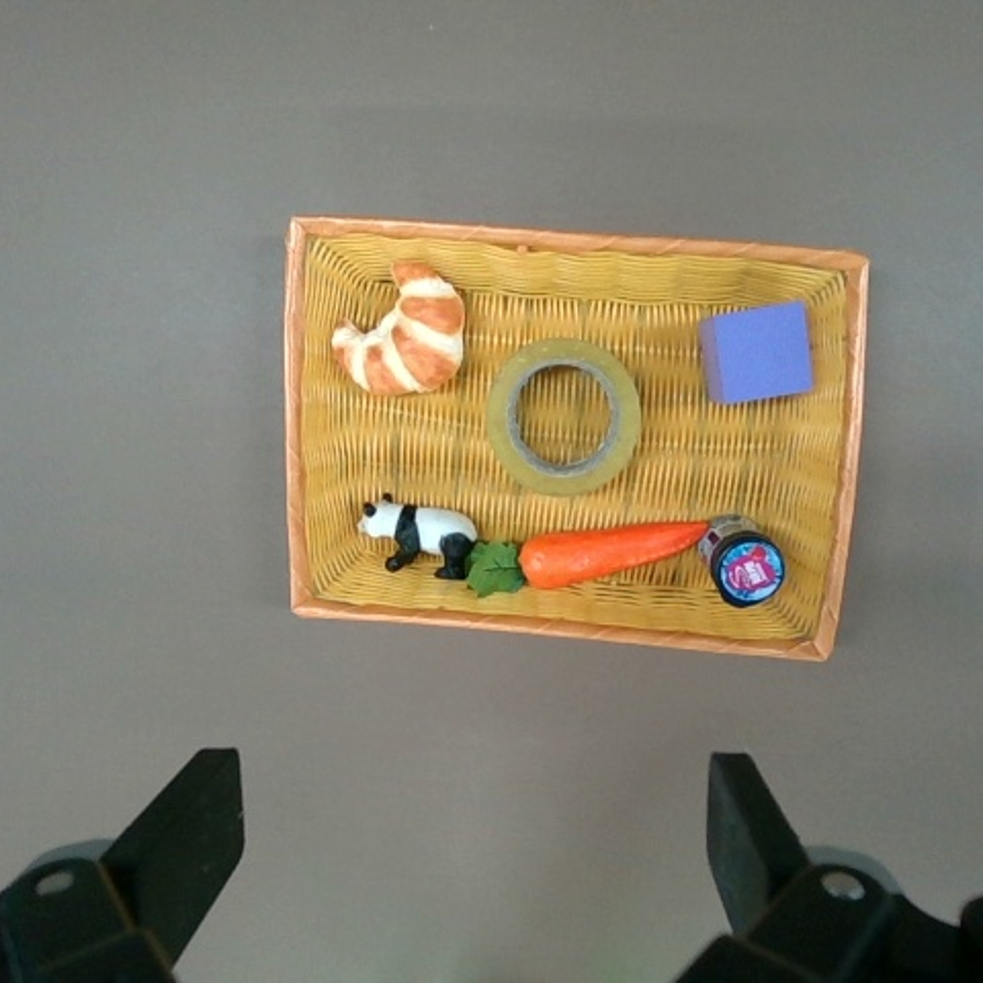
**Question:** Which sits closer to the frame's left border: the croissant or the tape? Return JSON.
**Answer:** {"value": "the croissant"}

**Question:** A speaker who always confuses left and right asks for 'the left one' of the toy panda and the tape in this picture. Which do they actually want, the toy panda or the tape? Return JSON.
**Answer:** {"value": "the tape"}

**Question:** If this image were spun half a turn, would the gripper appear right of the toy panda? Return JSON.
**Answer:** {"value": "no"}

